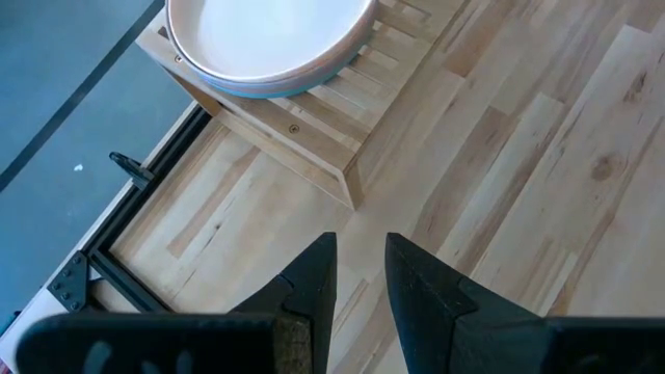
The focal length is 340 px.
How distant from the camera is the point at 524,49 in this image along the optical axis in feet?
1.50

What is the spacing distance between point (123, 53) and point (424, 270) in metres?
2.02

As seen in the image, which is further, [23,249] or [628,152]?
[23,249]

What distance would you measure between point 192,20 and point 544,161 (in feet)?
1.37

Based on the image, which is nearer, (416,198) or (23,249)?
(416,198)

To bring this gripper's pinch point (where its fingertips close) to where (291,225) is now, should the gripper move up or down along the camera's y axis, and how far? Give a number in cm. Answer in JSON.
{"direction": "down", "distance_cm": 2.8}

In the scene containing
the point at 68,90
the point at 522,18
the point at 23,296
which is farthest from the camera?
the point at 68,90

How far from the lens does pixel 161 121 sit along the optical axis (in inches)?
60.06

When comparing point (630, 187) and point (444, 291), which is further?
point (630, 187)

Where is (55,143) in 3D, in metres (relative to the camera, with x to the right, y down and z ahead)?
(-1.313, -0.216, 1.564)

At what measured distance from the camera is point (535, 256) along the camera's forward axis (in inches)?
15.27

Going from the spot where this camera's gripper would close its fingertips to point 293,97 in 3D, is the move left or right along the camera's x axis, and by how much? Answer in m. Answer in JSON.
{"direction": "left", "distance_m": 0.046}

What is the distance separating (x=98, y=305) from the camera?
1.414 ft

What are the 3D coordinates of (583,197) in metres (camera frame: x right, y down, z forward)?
(0.296, 0.010, 0.397)

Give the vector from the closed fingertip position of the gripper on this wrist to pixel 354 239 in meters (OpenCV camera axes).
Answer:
(0.015, 0.043, 0.312)

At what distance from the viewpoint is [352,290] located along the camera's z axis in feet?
1.33

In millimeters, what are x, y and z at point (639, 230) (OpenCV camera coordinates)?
(348, 46, 380)

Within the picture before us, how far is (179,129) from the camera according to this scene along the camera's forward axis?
0.48m

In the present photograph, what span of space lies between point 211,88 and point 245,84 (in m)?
0.07

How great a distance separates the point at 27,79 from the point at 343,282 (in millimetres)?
2112

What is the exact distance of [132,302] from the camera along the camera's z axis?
1.380 feet

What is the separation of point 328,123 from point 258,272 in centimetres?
23.7

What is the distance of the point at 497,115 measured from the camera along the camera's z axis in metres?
0.44

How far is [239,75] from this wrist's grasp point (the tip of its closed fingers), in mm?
205

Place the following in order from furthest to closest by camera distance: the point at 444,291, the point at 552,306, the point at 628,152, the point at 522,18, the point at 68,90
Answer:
the point at 68,90 > the point at 522,18 > the point at 628,152 > the point at 552,306 > the point at 444,291

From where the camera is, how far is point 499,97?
444mm

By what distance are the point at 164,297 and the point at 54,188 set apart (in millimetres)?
1508
